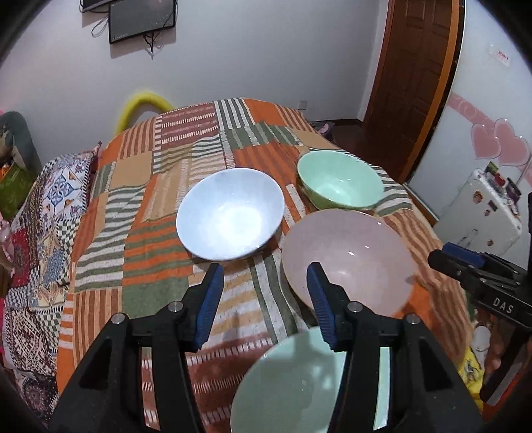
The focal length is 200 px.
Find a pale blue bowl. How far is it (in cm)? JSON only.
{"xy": [229, 215], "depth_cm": 30.1}
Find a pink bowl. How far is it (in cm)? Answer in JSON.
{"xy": [349, 263], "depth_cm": 24.7}
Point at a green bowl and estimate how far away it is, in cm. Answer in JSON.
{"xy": [339, 181], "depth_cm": 34.9}
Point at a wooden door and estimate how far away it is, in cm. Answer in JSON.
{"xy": [412, 83], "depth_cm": 120.2}
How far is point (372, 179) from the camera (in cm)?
31.2
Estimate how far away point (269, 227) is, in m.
0.250
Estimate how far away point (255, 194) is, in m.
0.294
